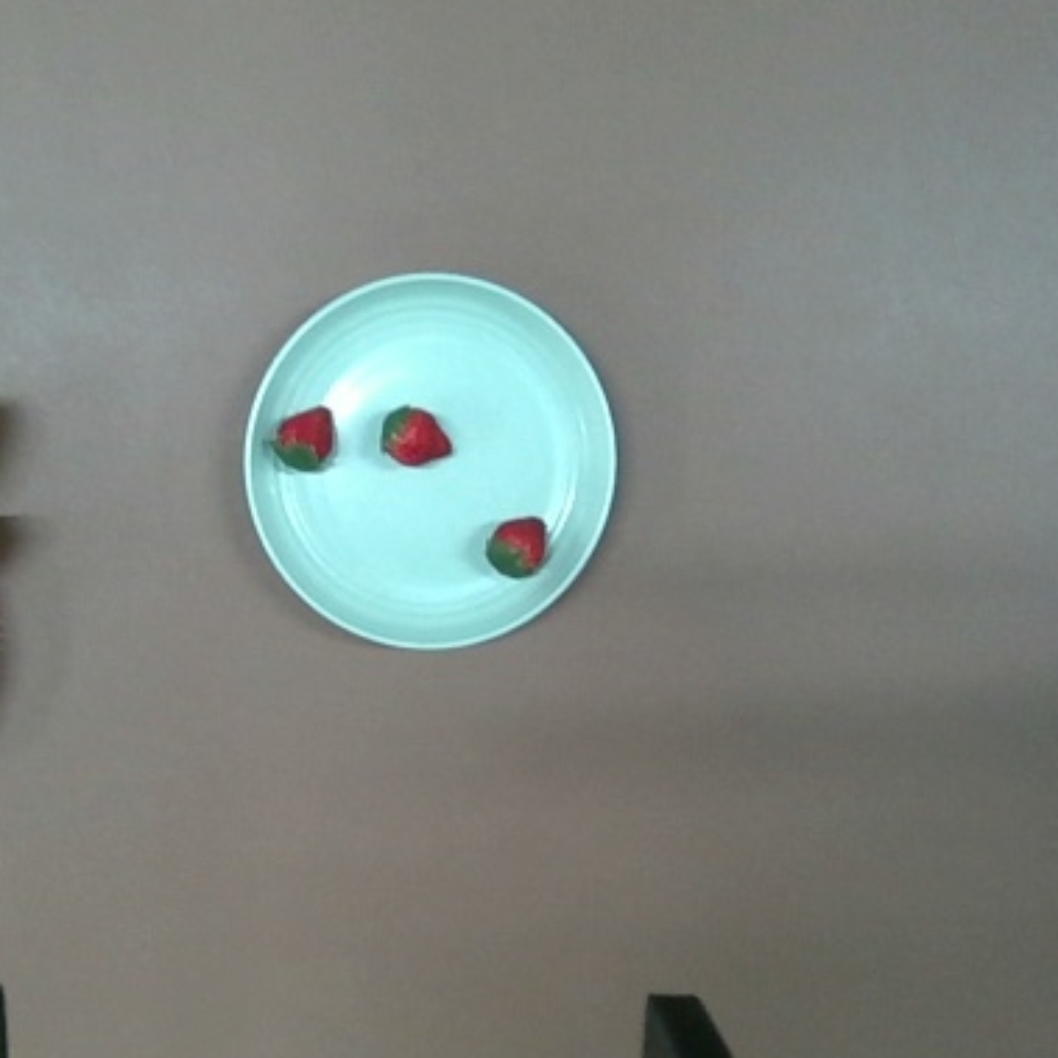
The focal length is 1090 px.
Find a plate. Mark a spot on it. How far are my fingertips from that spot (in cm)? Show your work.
Where the fingertips would meet: at (326, 1057), depth ≈ 16.4 cm
Plate: at (328, 565), depth ≈ 60.6 cm
Forward = object depth - fingertip depth = 60.6 - 16.4 = 44.2 cm
Right of the fingertips ≈ -2.7 cm
Down from the fingertips ≈ -10.9 cm
Straight-line distance = sqrt(forward^2 + right^2 + down^2) = sqrt(44.2^2 + (-2.7)^2 + (-10.9)^2) = 45.6 cm
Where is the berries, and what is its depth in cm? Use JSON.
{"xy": [305, 436], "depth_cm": 57.0}
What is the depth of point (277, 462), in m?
0.592
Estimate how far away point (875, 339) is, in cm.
59.2
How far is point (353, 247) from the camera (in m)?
0.581
